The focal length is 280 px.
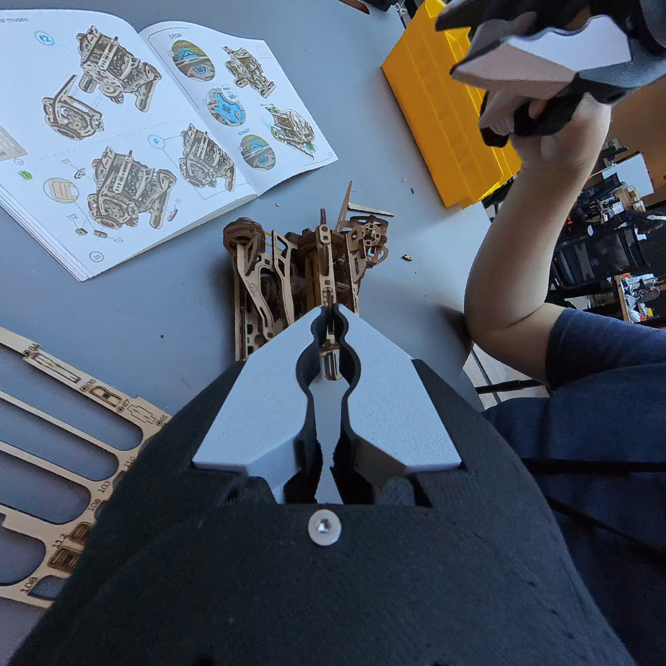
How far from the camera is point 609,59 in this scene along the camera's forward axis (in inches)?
6.02

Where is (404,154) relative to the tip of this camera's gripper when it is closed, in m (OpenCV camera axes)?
(0.121, -0.284, 0.315)

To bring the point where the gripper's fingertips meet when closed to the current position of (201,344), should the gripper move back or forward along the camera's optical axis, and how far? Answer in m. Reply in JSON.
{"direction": "forward", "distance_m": 0.044}

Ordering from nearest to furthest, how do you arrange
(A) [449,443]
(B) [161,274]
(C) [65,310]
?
(A) [449,443], (C) [65,310], (B) [161,274]

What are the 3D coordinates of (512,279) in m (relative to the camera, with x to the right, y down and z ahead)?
(0.234, -0.070, 0.363)

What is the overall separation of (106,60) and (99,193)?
0.313ft

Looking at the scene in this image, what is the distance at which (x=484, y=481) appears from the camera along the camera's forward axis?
61mm

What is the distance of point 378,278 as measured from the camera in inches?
13.63

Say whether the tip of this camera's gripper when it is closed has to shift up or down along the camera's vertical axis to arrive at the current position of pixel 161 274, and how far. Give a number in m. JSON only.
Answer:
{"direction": "up", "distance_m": 0.025}

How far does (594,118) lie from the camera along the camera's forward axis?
20.8 centimetres

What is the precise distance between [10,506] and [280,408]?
0.500 feet

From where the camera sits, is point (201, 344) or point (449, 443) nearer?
point (449, 443)

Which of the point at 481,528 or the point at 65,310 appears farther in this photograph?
the point at 65,310

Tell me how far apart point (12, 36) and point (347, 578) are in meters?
0.301

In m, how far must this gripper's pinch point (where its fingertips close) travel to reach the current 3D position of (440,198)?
0.480

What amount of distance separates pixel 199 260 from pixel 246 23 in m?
0.286

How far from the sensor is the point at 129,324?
17.2cm

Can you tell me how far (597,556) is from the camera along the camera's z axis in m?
0.225

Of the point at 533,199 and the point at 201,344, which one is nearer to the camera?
the point at 201,344

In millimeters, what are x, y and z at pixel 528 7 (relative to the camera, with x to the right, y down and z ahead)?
(109, -181, 155)

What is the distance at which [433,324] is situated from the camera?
40.5 cm

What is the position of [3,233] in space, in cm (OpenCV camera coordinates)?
(-17.2, -5.2, 14.6)

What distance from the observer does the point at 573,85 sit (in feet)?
0.510

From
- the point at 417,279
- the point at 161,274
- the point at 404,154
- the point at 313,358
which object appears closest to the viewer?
the point at 313,358

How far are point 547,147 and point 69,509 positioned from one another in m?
0.416

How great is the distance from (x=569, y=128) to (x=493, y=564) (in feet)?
0.994

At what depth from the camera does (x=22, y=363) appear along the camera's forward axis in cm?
13.9
